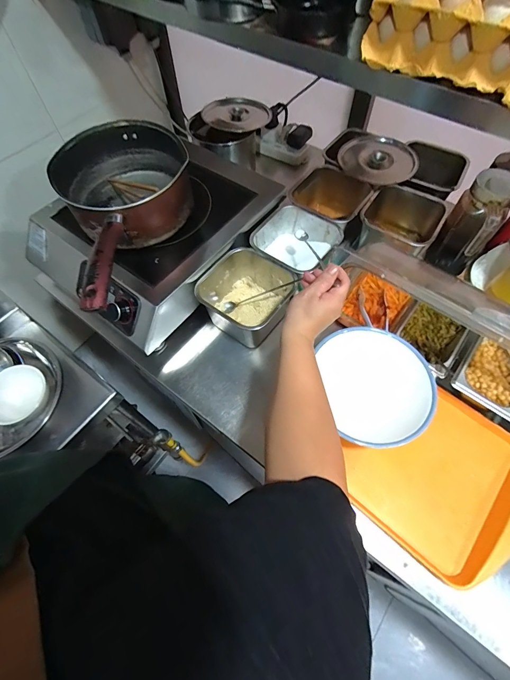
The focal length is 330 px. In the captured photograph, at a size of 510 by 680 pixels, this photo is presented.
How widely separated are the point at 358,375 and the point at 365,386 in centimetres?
2.0

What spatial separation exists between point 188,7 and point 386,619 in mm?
1587

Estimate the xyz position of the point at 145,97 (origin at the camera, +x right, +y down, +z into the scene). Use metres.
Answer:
(-0.384, -0.848, 1.146)

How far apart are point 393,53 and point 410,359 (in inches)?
16.55

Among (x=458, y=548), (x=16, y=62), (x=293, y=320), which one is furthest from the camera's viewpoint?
(x=16, y=62)

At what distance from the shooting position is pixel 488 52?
0.384 meters

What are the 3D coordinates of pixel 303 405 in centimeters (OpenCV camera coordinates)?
(5.8, 7.9, 39.4)

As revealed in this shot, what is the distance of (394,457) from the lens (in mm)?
544

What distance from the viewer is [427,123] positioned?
28.87 inches

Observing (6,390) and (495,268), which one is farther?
(495,268)

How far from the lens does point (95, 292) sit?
1.439 ft

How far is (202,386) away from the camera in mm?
610

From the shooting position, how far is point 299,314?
43.6 centimetres

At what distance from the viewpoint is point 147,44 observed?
0.961m

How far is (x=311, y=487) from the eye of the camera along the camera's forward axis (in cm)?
30.0

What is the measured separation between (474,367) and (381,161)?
0.493 meters

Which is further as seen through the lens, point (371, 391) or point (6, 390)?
point (6, 390)

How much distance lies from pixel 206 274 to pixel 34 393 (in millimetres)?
393

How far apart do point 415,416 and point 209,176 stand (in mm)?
650

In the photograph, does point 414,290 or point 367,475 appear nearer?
point 414,290

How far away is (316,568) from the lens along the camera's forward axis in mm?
217

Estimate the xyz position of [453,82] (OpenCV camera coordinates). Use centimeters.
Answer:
(25.2, -32.7, 41.6)

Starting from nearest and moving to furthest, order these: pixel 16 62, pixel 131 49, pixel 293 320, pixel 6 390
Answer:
pixel 293 320 < pixel 6 390 < pixel 16 62 < pixel 131 49
